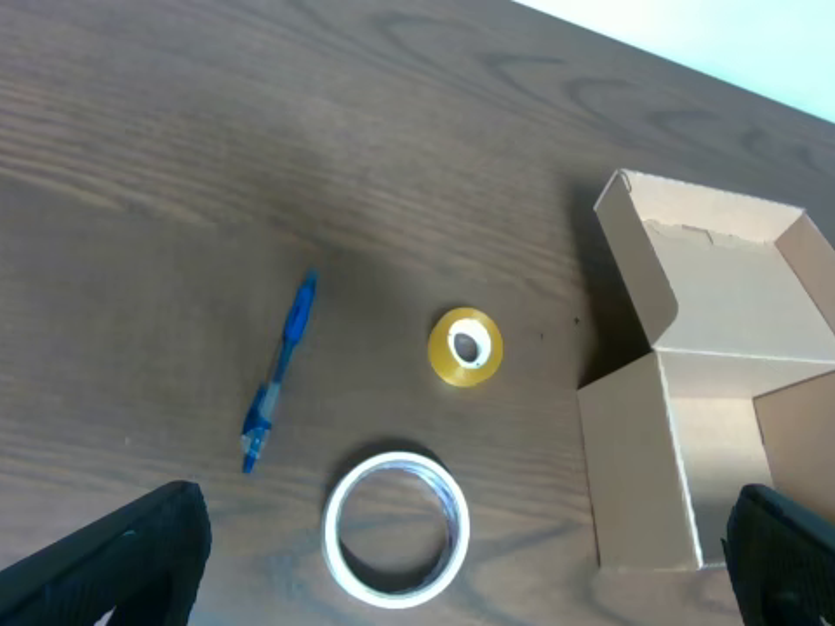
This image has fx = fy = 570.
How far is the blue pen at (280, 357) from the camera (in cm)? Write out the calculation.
Actual span ≈ 14.3 cm
Opposite edges: (242, 469), (310, 270)
Apparent span = √((310 − 242)² + (469 − 270)²) = 210 px
Distance = focal length × actual span / apparent span = 570 × 14.3 / 210 = 38.8 cm
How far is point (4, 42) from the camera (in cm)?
39.5
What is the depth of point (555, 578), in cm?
39.1
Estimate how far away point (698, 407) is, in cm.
48.9
